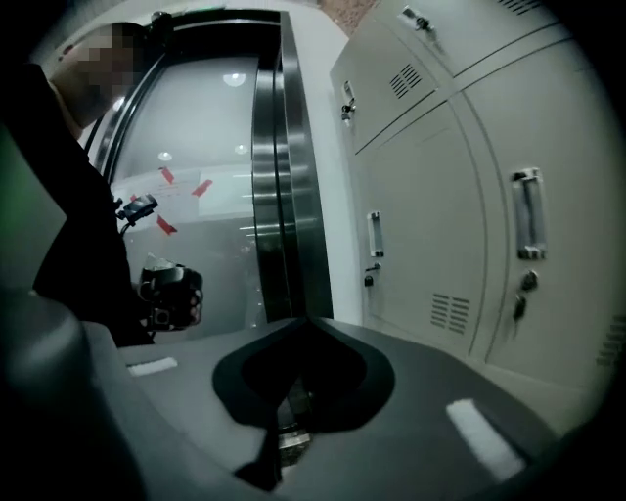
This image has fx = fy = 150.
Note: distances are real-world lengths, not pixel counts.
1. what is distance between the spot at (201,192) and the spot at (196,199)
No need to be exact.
3 cm
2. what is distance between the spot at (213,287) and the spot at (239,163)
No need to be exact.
45 cm
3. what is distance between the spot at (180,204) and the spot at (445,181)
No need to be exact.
71 cm
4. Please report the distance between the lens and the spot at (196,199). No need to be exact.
42 cm
